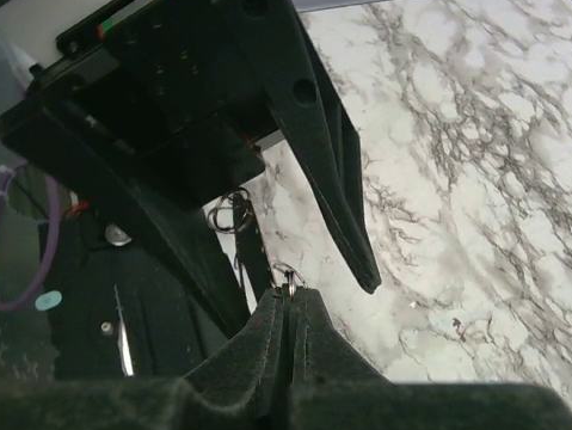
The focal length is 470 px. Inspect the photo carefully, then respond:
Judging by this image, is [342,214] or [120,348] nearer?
[342,214]

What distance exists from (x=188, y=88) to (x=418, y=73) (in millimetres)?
549

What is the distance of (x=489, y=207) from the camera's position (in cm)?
52.9

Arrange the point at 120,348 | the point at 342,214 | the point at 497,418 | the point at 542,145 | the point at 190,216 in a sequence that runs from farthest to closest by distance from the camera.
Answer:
1. the point at 542,145
2. the point at 120,348
3. the point at 190,216
4. the point at 342,214
5. the point at 497,418

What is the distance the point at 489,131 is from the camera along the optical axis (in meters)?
0.598

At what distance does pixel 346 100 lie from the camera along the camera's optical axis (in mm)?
617

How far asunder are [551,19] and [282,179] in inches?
22.07

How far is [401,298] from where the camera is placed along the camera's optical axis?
462 mm

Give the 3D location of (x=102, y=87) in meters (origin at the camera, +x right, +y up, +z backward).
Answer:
(-0.064, 0.045, -0.170)

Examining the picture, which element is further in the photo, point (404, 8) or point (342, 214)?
point (404, 8)

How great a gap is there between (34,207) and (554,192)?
1.939ft

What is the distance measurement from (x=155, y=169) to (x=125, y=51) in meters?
0.055

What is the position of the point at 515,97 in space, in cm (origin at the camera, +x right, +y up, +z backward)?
(32.0, 16.5, -63.9)

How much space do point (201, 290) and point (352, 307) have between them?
0.294 m

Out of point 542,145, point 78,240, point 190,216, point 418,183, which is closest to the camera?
point 190,216

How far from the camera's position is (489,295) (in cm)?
46.6

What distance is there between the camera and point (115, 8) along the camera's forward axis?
158 mm

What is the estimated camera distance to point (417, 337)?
0.439 meters

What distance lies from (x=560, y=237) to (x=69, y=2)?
0.529 metres

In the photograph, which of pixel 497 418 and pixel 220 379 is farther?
pixel 220 379

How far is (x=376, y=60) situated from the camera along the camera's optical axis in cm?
66.8

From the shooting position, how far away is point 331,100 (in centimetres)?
19.3

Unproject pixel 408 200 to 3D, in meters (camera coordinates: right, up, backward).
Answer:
(0.141, 0.017, -0.531)
